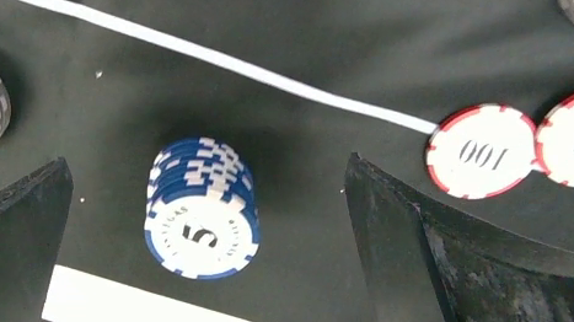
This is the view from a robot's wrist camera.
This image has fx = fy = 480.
Q1. Would a 0.94 inches slot accommodate the red-and-white chip located at (482, 149) widthwise? Answer in JSON.
A1. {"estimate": false}

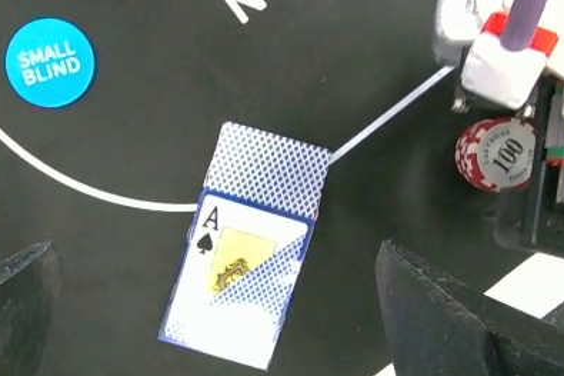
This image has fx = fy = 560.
Q2. Would a 1 inch slot accommodate the round blue disc located at (47, 55) widthwise? Answer in JSON.
A2. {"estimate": false}

